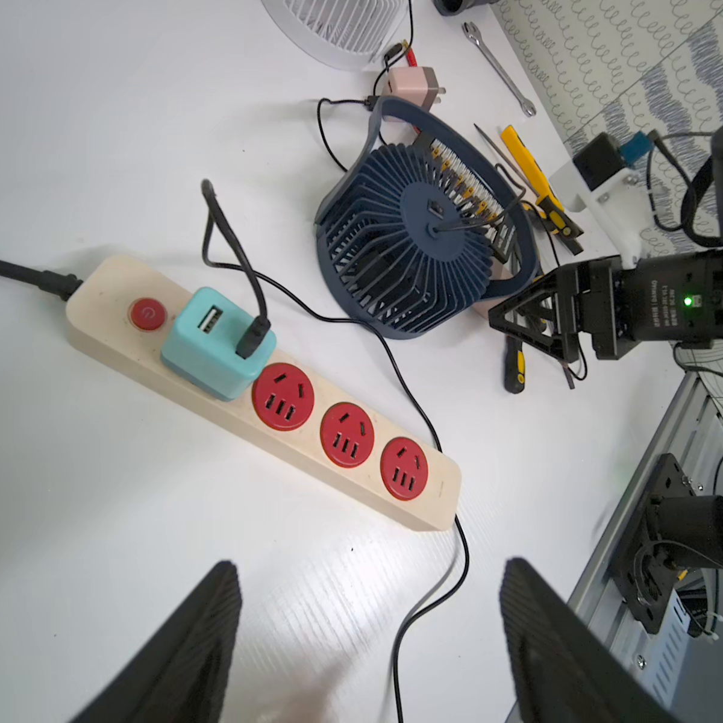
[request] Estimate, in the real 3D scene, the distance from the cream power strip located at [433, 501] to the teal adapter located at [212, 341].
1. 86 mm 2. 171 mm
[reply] 2.
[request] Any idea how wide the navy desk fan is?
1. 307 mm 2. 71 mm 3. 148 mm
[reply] 3.
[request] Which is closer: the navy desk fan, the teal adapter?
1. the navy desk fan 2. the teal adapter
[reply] 2.
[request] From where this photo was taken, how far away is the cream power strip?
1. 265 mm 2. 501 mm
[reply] 1.
